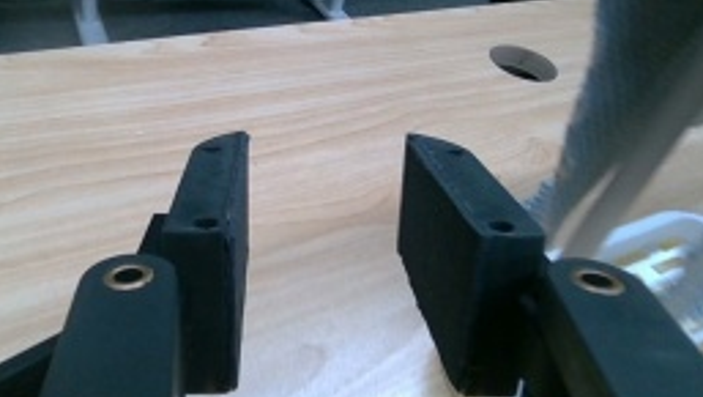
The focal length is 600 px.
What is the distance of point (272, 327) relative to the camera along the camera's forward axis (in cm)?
23.4

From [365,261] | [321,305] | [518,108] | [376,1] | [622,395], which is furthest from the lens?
[376,1]

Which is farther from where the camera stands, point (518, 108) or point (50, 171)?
point (518, 108)

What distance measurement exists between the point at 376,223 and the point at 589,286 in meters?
0.217

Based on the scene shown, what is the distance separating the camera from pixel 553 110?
1.327 ft

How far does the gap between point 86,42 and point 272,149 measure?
1282mm

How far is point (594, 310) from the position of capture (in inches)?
2.72

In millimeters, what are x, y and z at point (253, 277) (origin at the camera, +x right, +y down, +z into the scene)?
(-42, 33, 249)

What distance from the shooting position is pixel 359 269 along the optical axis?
26.7 centimetres

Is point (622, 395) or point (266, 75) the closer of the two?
point (622, 395)

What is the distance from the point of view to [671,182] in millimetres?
372

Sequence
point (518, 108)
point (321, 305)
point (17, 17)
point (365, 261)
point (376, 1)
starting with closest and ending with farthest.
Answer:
point (321, 305)
point (365, 261)
point (518, 108)
point (17, 17)
point (376, 1)

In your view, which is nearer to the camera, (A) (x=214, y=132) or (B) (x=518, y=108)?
(A) (x=214, y=132)

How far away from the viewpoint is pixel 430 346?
0.809ft

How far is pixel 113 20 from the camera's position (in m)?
1.533

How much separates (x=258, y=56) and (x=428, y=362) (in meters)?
0.224

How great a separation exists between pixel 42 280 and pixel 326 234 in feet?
0.406

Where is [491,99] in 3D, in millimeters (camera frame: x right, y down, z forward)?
(89, -65, 397)

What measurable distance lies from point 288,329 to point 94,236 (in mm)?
92

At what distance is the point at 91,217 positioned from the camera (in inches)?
9.87

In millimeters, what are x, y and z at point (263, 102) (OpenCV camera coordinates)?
(-52, -56, 341)

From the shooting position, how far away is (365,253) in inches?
10.82

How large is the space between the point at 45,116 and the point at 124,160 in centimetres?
5.4
